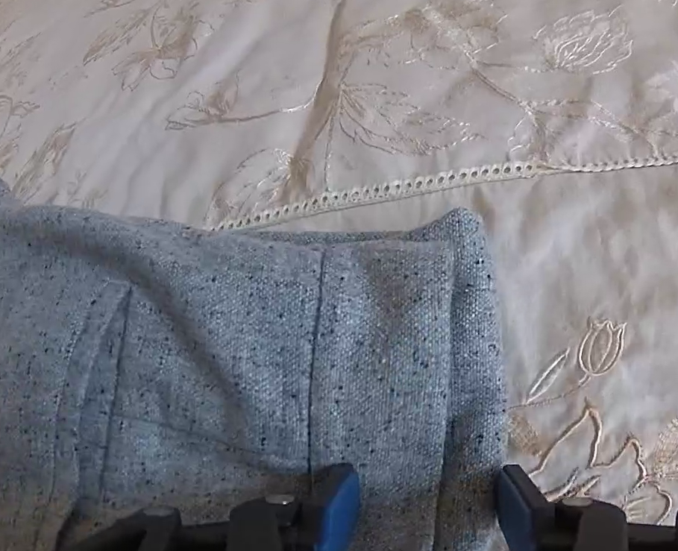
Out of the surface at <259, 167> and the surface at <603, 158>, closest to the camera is the surface at <603, 158>.
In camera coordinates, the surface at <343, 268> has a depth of 162 millimetres.
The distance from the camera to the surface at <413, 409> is 141 millimetres.
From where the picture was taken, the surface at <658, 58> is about 224 millimetres away.
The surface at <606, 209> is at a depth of 189 millimetres.
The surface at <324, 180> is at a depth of 236 millimetres.
